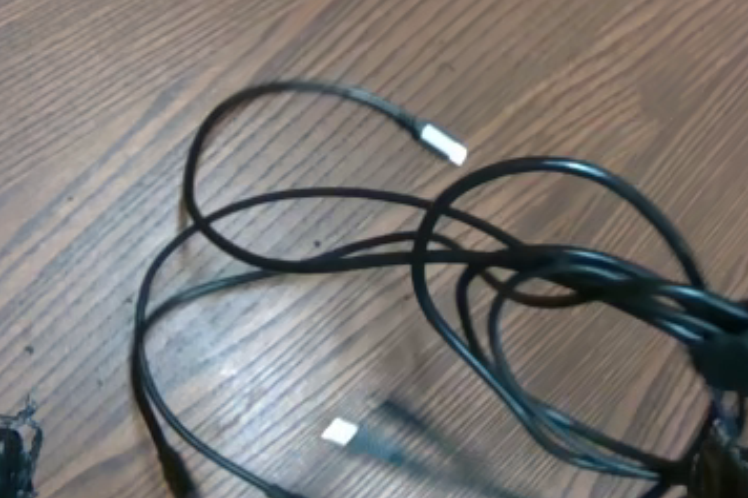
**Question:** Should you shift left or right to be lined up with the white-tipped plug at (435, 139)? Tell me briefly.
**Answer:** Right.

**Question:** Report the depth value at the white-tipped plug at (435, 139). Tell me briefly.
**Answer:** Approximately 385 millimetres.

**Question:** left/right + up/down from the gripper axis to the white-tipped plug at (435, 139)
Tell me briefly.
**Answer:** Move 37 millimetres to the right and 53 millimetres down.

